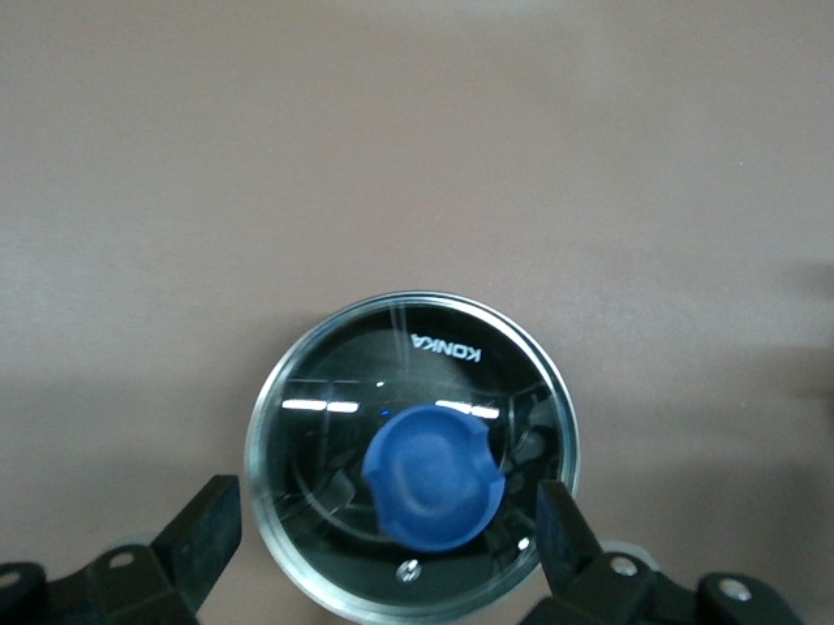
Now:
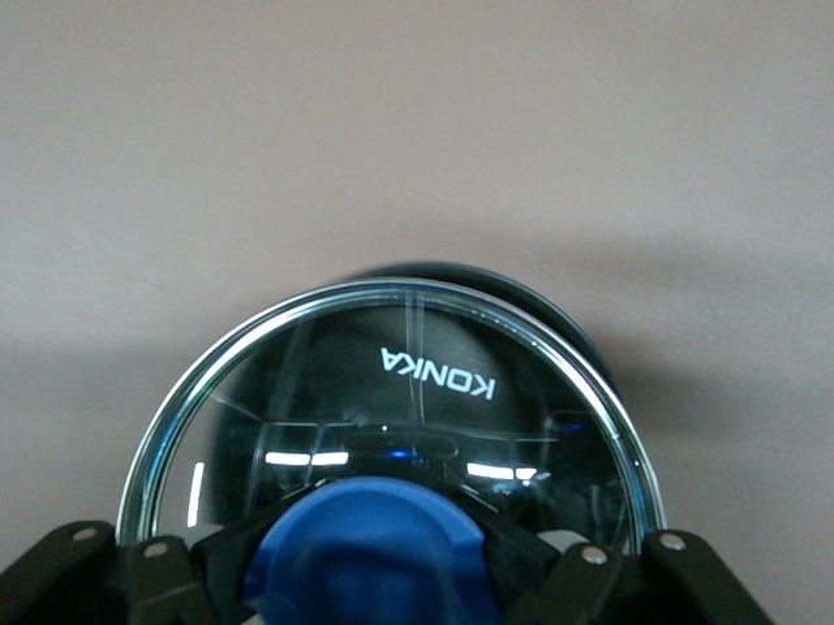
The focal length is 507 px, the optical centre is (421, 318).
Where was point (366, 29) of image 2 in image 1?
[362, 104]
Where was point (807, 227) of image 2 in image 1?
[711, 265]
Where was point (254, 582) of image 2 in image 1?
on the gripper
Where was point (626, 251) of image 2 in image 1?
[570, 284]
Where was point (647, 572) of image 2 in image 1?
on the gripper
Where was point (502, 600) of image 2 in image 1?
on the gripper
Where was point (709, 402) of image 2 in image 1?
[637, 405]
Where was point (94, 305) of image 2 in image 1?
[135, 326]
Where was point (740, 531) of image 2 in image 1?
[663, 510]
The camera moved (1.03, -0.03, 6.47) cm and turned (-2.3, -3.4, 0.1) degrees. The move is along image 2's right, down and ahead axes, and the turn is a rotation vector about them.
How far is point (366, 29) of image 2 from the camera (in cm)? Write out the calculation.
Match in image 1: (362, 104)
Lens distortion: small
Without the rotation = (362, 104) rotated by (2.3, 3.4, -0.1) degrees = (391, 81)
Shift in y = 81 - 29 = 52 px
Pixels from centre = 81 - 318 = -237 px
Depth = (focal length × move down - pixels from centre × move ahead) / shift = (507 × (-0.03) - (-237) × 6.47) / 52 = (-15.21 - (-1533.39)) / 52 = 1518.18 / 52 = 29.2 cm
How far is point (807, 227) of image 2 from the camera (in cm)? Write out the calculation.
Match in image 1: (711, 265)
Lens distortion: small
Without the rotation = (711, 265) rotated by (2.3, 3.4, -0.1) degrees = (754, 241)
Shift in x = 754 - 807 = -53 px
Pixels from centre = 754 - 421 = 333 px
Depth = (focal length × move right - pixels from centre × move ahead) / shift = (507 × 1.03 - 333 × 6.47) / (-53) = (522.21 - 2154.51) / (-53) = -1632.3 / (-53) = 30.8 cm
